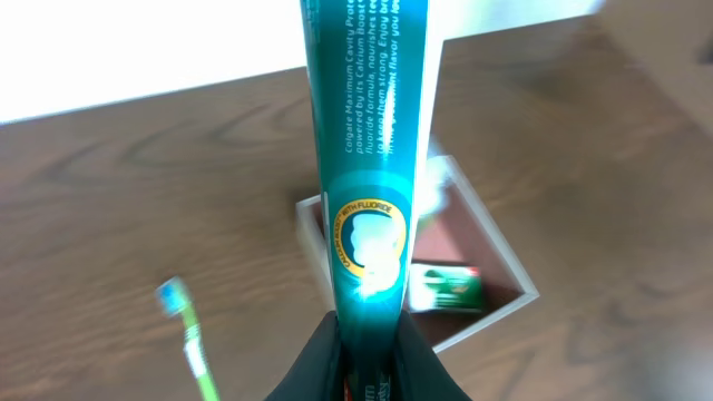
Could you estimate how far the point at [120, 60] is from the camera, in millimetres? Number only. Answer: 469
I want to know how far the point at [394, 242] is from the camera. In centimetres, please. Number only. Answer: 6.8
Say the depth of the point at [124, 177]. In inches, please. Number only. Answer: 18.4
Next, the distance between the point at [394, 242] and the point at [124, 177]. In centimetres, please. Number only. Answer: 50.9
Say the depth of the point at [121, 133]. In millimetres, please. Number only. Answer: 497
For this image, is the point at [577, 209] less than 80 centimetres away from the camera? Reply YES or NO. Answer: YES
